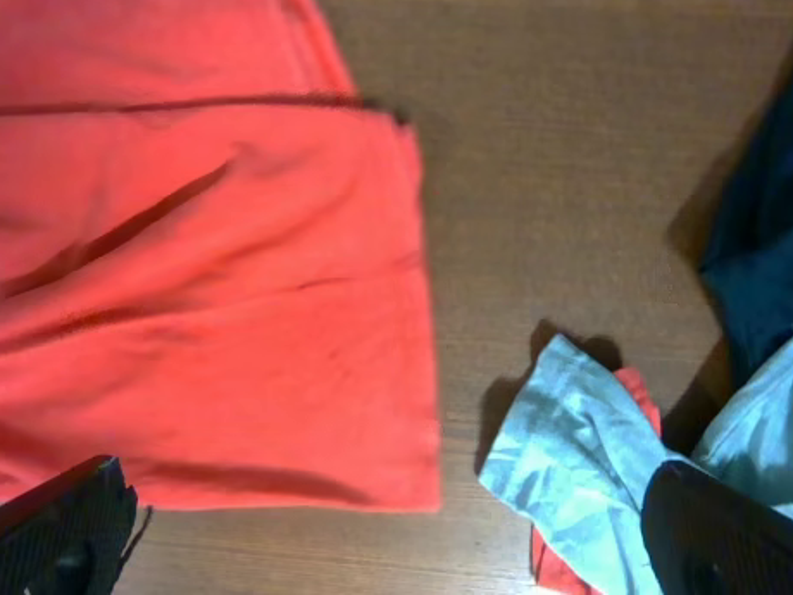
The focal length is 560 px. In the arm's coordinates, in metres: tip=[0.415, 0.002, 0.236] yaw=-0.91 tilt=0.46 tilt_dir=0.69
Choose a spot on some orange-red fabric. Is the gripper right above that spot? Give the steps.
Orange-red fabric: at (133, 221)
Spot straight below the gripper: (394, 351)
Gap right in the image ≈ -0.162 m
Gap up in the image ≈ 0.079 m
Image right, in the arm's axes = (cos(yaw), sin(yaw)) = (cos(-0.91), sin(-0.91)) = (0.614, -0.790)
Image up, in the arm's axes = (-sin(yaw), cos(yaw)) = (0.790, 0.614)
Move = gap right × image right + gap up × image up = -0.162 × (0.614, -0.790) + 0.079 × (0.790, 0.614) = (-0.037, 0.176) m
New position = tip + move = (0.415, 0.002) + (-0.037, 0.176) = (0.378, 0.178) m
Length of the move = √((-0.037)² + 0.176²) = 0.180 m
Lined up (within 0.02 m)? 0.180 ≥ 0.02, so no
